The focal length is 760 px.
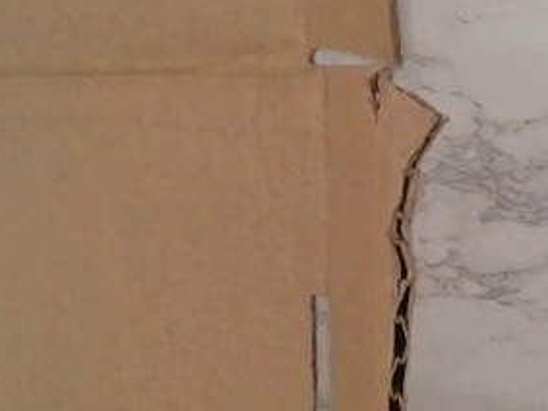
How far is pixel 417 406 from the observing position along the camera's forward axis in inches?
10.27

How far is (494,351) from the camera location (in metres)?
0.259

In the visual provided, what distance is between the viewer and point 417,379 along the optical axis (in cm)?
26.6

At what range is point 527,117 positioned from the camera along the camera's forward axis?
1.017ft

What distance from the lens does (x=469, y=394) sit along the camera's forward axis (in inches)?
10.03

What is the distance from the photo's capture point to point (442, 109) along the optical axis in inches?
13.21

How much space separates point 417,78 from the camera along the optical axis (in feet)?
1.163
